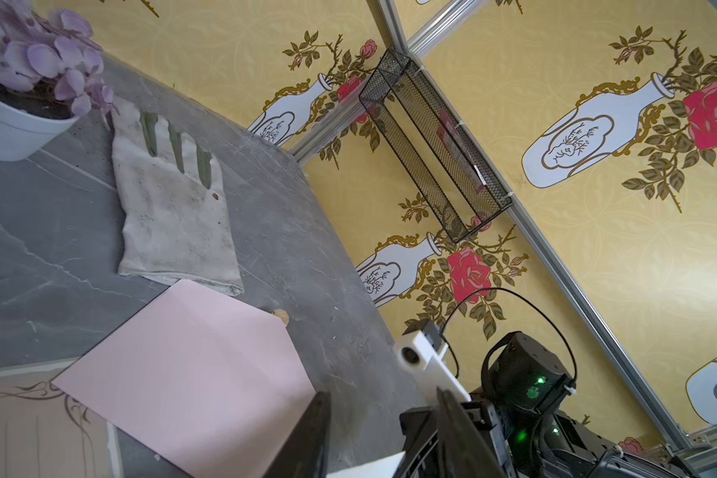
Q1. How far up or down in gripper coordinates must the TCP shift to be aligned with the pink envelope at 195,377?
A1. 13 centimeters down

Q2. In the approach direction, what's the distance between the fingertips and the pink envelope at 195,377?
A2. Approx. 12 centimeters

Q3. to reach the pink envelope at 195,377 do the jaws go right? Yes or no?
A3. No

